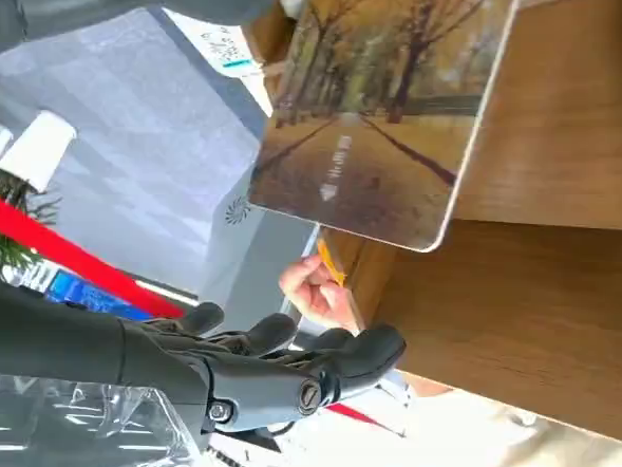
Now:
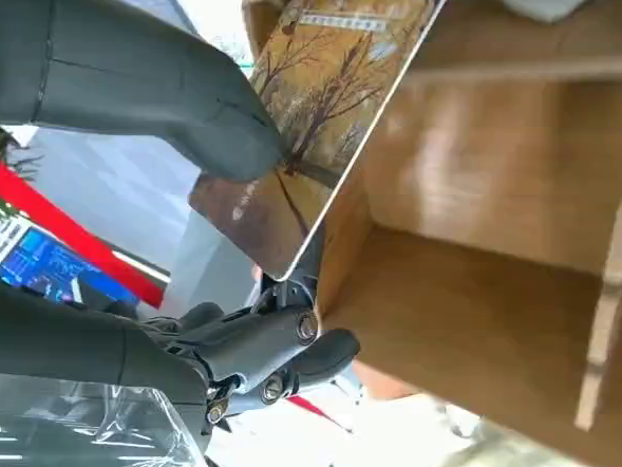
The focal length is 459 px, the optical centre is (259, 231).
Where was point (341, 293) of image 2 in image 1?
[385, 296]
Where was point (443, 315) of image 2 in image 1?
[505, 307]
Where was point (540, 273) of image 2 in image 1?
[612, 245]
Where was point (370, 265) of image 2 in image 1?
[412, 262]
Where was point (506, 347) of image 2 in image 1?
[588, 335]
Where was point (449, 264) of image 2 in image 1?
[502, 250]
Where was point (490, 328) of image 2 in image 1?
[564, 315]
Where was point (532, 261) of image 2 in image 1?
[600, 233]
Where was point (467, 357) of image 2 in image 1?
[543, 352]
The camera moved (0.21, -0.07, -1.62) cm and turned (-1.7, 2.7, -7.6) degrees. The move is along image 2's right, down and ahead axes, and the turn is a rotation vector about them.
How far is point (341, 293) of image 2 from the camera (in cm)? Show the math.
Match in image 1: (385, 296)
Lens distortion: small
Without the rotation = (385, 296) rotated by (1.7, -2.7, 7.6) degrees = (353, 296)
Parallax in x = 353 - 341 = 12 px
Pixels from centre = 353 - 259 = 94 px
Depth = (focal length * move right - pixels from centre * move ahead) / parallax = (459 * 0.21 - 94 * (-1.62)) / 12 = (96.39 - (-152.28)) / 12 = 248.67 / 12 = 20.7 cm
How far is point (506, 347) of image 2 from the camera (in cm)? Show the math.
Match in image 1: (588, 335)
Lens distortion: small
Without the rotation = (588, 335) rotated by (1.7, -2.7, 7.6) degrees = (539, 357)
Parallax in x = 539 - 506 = 33 px
Pixels from centre = 539 - 259 = 280 px
Depth = (focal length * move right - pixels from centre * move ahead) / parallax = (459 * 0.21 - 280 * (-1.62)) / 33 = (96.39 - (-453.6)) / 33 = 549.99 / 33 = 16.7 cm
